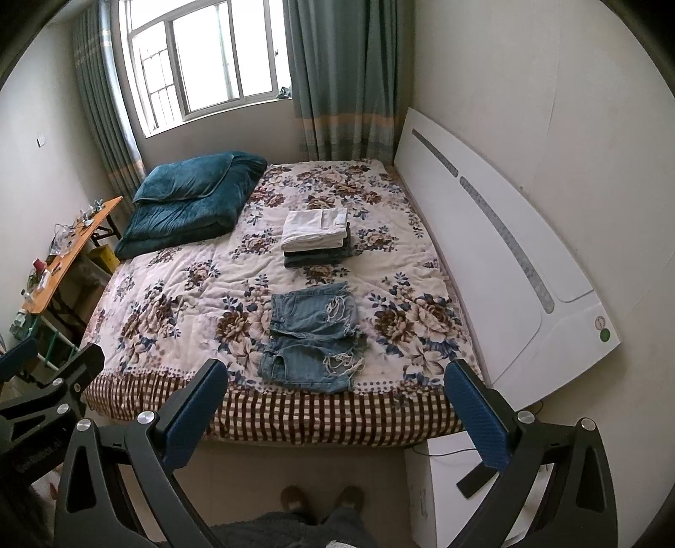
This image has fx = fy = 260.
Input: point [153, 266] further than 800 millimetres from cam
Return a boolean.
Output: True
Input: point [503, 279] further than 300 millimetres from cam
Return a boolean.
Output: True
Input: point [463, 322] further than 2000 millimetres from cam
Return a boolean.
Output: False
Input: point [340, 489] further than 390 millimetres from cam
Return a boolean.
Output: True
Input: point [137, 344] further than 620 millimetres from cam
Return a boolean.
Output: True
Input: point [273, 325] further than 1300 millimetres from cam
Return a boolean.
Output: False
